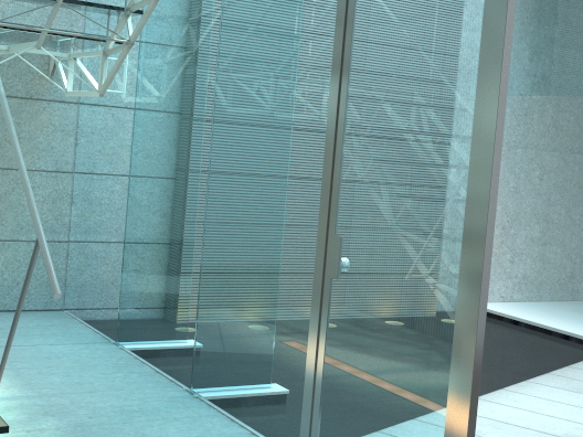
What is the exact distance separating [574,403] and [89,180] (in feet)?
9.30

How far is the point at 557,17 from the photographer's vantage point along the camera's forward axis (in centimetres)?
662

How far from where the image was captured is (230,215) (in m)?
3.94

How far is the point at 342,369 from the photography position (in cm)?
316

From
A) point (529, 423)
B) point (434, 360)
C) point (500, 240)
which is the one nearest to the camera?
point (434, 360)

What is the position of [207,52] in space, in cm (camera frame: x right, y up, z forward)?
(-36, 71, 420)

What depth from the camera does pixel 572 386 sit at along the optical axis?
484 cm

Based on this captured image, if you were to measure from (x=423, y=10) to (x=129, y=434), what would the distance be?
1852 mm

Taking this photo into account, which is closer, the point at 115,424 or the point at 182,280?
the point at 115,424

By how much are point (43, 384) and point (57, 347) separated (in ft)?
2.36

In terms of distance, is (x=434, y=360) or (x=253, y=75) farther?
(x=253, y=75)

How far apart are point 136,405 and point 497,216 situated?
4.15 m

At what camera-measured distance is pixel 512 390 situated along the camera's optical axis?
4680 mm

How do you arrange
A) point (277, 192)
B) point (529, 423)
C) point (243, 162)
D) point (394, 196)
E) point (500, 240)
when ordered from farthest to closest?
point (500, 240) > point (529, 423) > point (243, 162) > point (277, 192) > point (394, 196)

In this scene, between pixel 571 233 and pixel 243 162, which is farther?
pixel 571 233

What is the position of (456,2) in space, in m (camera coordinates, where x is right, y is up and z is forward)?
(0.46, 0.61, 2.71)

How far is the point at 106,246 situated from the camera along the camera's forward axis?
5.21 meters

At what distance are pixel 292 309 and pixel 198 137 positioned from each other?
1094mm

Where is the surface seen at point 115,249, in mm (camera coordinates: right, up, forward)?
(-898, -160, 5095)

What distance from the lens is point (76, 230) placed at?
18.6 ft

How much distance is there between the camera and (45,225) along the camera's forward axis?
226 inches

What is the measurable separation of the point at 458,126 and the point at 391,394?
0.83 m

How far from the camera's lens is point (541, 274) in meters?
7.70
